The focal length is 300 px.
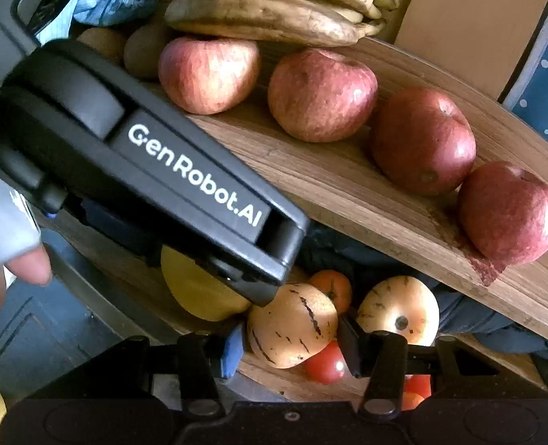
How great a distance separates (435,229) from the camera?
0.15 m

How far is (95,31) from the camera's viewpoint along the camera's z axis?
18.6 centimetres

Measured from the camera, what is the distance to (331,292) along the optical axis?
16.6 centimetres

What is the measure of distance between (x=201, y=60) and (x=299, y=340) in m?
0.16

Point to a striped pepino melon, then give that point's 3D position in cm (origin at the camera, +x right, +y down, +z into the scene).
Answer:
(291, 325), at (0.8, 4.7, 13.0)

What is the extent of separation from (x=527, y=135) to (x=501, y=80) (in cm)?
4.4

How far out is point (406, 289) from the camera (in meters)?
0.14

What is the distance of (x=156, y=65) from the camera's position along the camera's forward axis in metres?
0.19

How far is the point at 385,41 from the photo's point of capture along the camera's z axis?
176 millimetres

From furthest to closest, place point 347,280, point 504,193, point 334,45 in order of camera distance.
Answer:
point 347,280, point 334,45, point 504,193

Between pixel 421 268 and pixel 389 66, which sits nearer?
pixel 421 268

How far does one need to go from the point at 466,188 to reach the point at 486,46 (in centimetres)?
11.0

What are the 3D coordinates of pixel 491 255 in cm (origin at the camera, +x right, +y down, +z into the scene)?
(12.1, 1.6, 13.5)

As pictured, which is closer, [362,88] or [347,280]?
[362,88]

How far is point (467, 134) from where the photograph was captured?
0.14 metres

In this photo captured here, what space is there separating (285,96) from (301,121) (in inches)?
0.68

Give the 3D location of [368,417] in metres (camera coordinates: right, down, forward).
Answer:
(0.019, 0.039, 0.049)

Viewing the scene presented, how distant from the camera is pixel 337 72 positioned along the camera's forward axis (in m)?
0.14

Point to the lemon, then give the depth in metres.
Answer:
[197, 289], 0.141 metres
